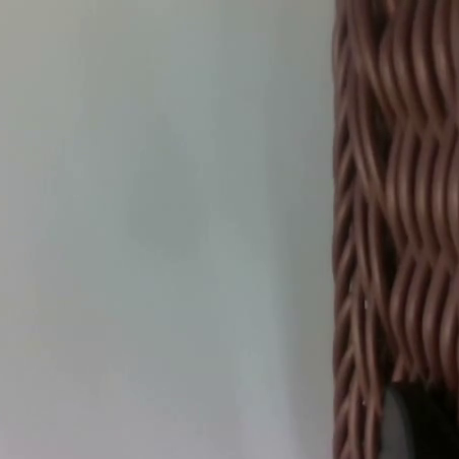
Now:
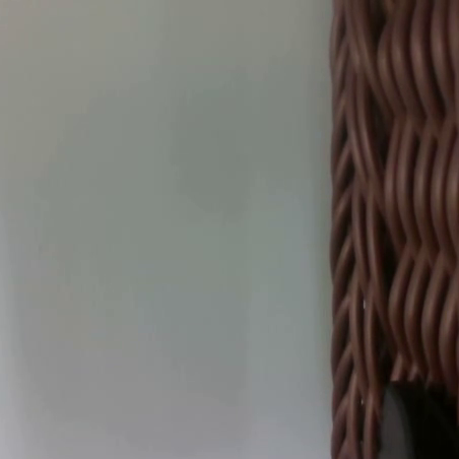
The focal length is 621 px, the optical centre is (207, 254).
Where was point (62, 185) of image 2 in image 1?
[9, 417]
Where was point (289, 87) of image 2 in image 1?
[217, 260]
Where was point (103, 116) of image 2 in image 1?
[38, 338]
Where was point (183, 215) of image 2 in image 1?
[139, 411]
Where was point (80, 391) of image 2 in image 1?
out of view
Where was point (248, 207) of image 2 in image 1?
[203, 384]
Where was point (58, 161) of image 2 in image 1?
[1, 395]
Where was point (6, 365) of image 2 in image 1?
out of view
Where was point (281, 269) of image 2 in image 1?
[251, 436]
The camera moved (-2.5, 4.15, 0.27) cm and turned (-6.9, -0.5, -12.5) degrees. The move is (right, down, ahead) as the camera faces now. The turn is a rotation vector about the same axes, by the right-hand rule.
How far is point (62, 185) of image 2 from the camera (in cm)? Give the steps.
Same point in image 1: (9, 417)
Lens distortion: small
Corrected for the turn = (9, 417) rotated by (6.9, 0.5, 12.5) degrees = (-3, 295)
Parallax in y = 295 - 185 = 110 px
Pixels from centre = 295 - 254 = 41 px
Depth = (focal length · move down - pixels from centre · move ahead) / parallax = (621 · 4.15 - 41 · 0.27) / 110 = (2577.15 - 11.07) / 110 = 2566.08 / 110 = 23.3 cm
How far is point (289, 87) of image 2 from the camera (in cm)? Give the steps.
Same point in image 1: (217, 260)
Lens distortion: small
Corrected for the turn = (217, 260) rotated by (6.9, 0.5, 12.5) degrees = (229, 188)
Parallax in y = 188 - 87 = 101 px
Pixels from centre = 188 - 254 = -66 px
Depth = (focal length · move down - pixels from centre · move ahead) / parallax = (621 · 4.15 - (-66) · 0.27) / 101 = (2577.15 - (-17.82)) / 101 = 2594.97 / 101 = 25.7 cm
